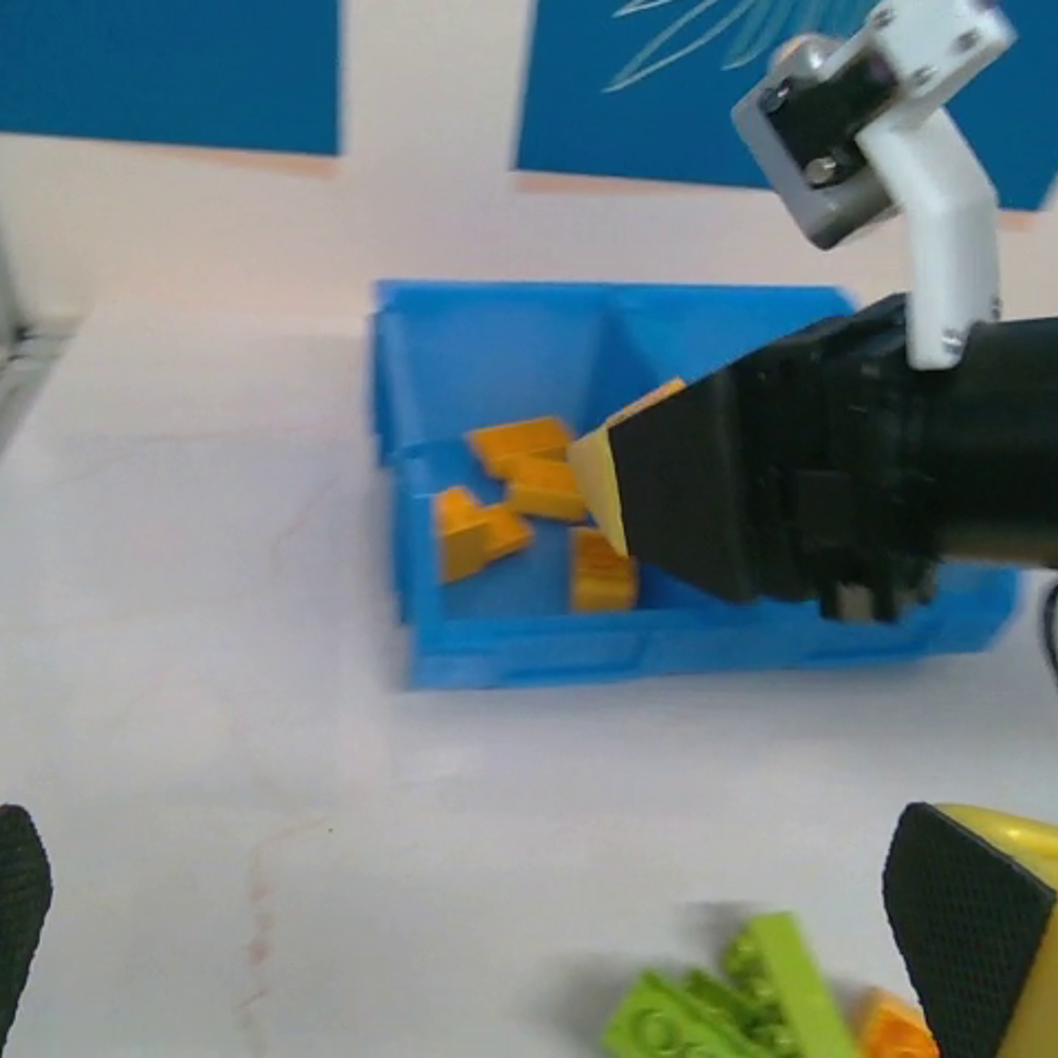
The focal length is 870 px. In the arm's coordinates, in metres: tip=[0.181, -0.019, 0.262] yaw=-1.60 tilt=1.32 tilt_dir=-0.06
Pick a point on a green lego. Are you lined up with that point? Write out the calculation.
Green lego: pixel (768, 964)
Where the gripper would land if lowered straight down: below the picture
Error right in the picture ~ 0.135 m
Error up in the picture ~ 0.087 m
Picture right, in the arm's axes = (cos(yaw), sin(yaw)) = (cos(-1.60), sin(-1.60)) = (-0.029, -1.000)
Picture up, in the arm's axes = (-sin(yaw), cos(yaw)) = (1.000, -0.029)
Move = error right * picture right + error up * picture up = 0.135 * (-0.029, -1.000) + 0.087 * (1.000, -0.029) = (0.083, -0.138) m
Target = tip + move = (0.181, -0.019) + (0.083, -0.138) = (0.264, -0.157) m
Length of the move = sqrt(0.083**2 + (-0.138)**2) = 0.161 m
Lined up (within 0.02 m)? 0.161 >= 0.02, so no
